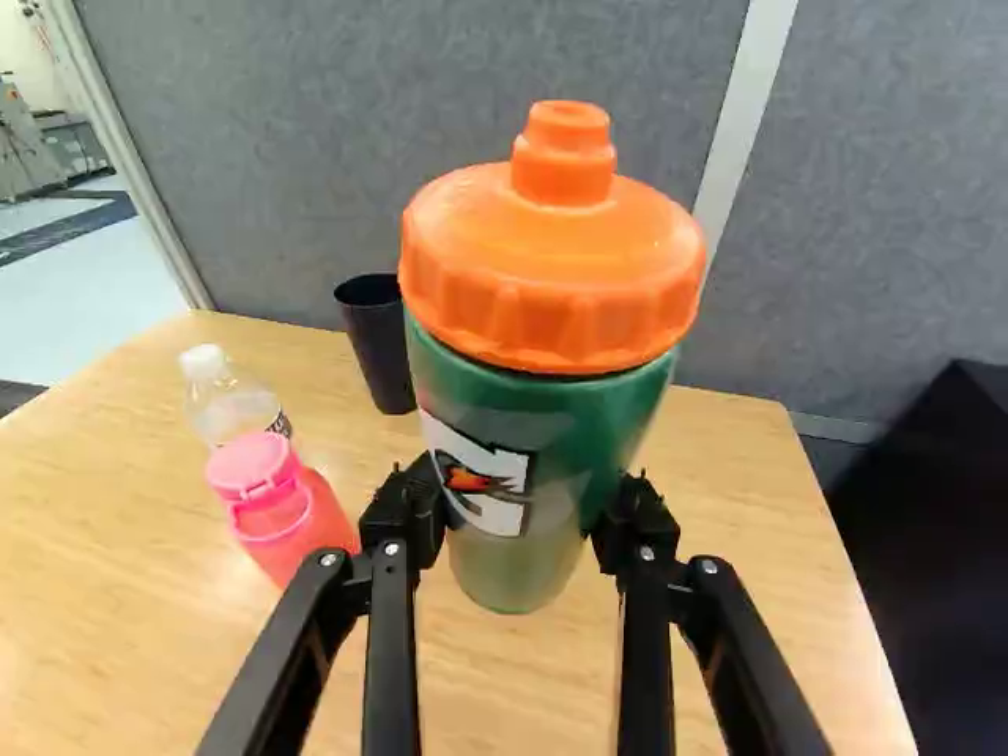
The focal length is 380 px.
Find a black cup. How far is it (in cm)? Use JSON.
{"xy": [375, 355], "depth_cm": 44.4}
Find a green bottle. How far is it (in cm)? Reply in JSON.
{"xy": [552, 271], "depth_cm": 6.2}
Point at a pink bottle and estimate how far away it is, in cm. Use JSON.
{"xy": [285, 511], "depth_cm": 24.4}
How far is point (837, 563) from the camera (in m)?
0.36
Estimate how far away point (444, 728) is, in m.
0.27
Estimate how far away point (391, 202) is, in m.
0.53
